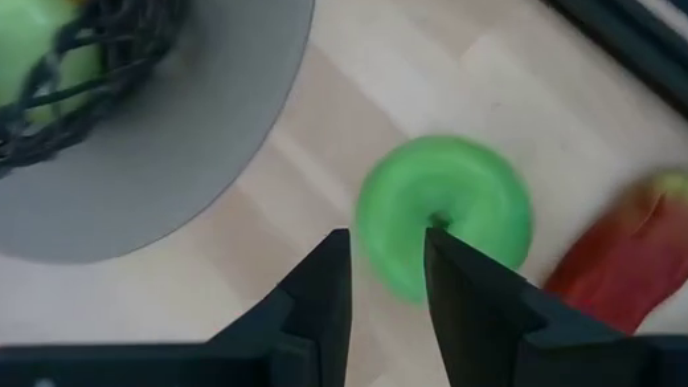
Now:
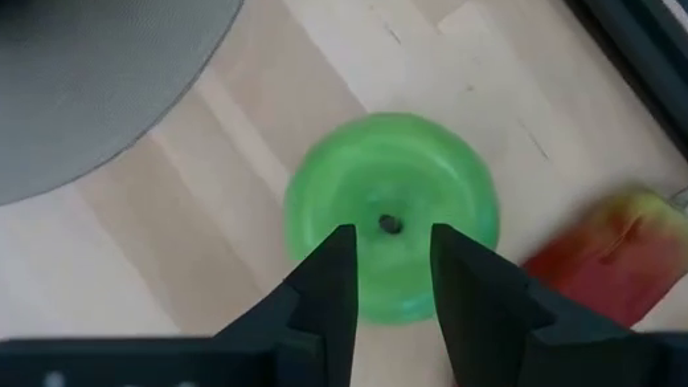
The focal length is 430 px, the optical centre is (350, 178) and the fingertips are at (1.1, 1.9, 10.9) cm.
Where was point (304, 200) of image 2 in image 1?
[370, 211]
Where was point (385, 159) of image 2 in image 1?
[429, 172]
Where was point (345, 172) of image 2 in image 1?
[398, 186]
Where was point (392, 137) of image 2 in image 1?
[432, 154]
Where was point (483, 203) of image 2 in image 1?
[515, 197]
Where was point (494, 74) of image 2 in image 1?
[514, 91]
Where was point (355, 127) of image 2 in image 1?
[401, 151]
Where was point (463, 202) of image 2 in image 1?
[496, 198]
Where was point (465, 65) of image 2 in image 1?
[488, 88]
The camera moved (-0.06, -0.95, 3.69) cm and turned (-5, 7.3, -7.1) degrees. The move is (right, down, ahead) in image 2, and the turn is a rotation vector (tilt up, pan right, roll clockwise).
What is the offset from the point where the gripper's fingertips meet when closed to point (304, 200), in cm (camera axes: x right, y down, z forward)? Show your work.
In image 1: (370, 211)
Lens distortion: small
Without the rotation = (370, 211) rotated by (5, -7.3, 7.1) degrees = (313, 172)
Parallax in y = 172 - 200 = -28 px
Pixels from centre = 172 - 178 = -6 px
Depth = (focal length * move down - pixels from centre * move ahead) / parallax = (430 * (-0.95) - (-6) * 3.69) / (-28) = (-408.5 - (-22.14)) / (-28) = -386.36 / (-28) = 13.8 cm
Right of the camera = (x - centre x) * depth / focal length = (304 - 350) * 13.8 / 430 = -1.5 cm
Down from the camera = (y - centre y) * depth / focal length = (200 - 178) * 13.8 / 430 = 0.7 cm
Offset = (right, down, depth) - fingertips = (-1.5, 0.7, 13.8) - (1.1, 1.9, 10.9) = (-2.6, -1.2, 2.9) cm
Is that point where the fingertips would close? no
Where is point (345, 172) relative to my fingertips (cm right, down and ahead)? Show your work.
In image 1: (398, 186)
Lens distortion: small
Without the rotation = (398, 186) rotated by (5, -7.3, 7.1) degrees = (344, 151)
Parallax in y = 151 - 172 = -21 px
Pixels from centre = 151 - 178 = -27 px
Depth = (focal length * move down - pixels from centre * move ahead) / parallax = (430 * (-0.95) - (-27) * 3.69) / (-21) = (-408.5 - (-99.63)) / (-21) = -308.87 / (-21) = 14.7 cm
Right of the camera = (x - centre x) * depth / focal length = (345 - 350) * 14.7 / 430 = -0.2 cm
Down from the camera = (y - centre y) * depth / focal length = (172 - 178) * 14.7 / 430 = -0.2 cm
Offset = (right, down, depth) - fingertips = (-0.2, -0.2, 14.7) - (1.1, 1.9, 10.9) = (-1.3, -2.1, 3.8) cm
Is that point where the fingertips would close? no
